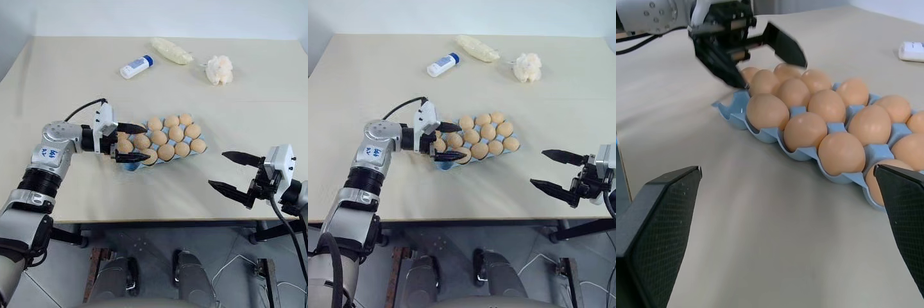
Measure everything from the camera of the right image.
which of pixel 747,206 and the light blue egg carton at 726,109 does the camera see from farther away The light blue egg carton at 726,109
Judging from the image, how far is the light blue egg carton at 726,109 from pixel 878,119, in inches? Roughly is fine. Approx. 7 in
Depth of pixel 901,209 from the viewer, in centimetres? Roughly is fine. Approx. 8 cm
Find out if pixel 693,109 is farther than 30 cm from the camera Yes
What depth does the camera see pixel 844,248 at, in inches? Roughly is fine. Approx. 8 in
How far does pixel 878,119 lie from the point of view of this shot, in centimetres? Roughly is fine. Approx. 27 cm
